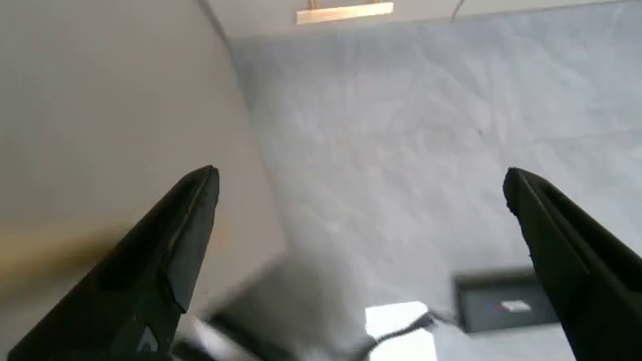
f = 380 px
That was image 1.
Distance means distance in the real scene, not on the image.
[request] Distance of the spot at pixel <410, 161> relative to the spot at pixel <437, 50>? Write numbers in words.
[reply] ten inches
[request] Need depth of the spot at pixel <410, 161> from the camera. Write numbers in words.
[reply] thirty inches
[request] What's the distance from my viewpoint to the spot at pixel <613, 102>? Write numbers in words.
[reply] thirty inches
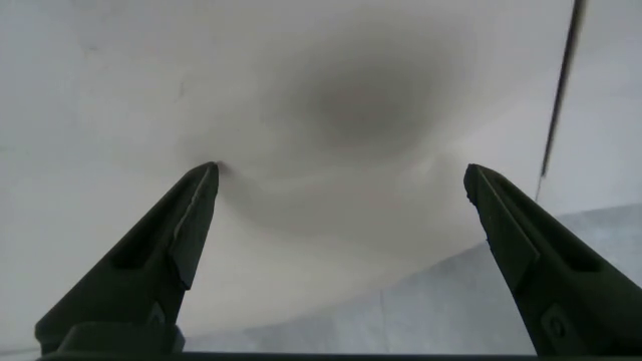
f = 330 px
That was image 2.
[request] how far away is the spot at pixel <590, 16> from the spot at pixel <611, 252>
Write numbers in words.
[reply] twenty inches
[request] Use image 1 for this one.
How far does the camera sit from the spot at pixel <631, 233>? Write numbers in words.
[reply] thirty inches
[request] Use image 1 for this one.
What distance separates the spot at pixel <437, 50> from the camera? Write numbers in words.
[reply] thirty-one inches
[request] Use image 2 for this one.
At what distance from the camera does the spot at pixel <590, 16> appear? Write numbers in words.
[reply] five inches
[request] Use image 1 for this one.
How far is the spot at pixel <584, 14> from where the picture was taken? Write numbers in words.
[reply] thirty-one inches
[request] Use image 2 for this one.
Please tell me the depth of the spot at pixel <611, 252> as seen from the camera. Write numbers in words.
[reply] nineteen inches
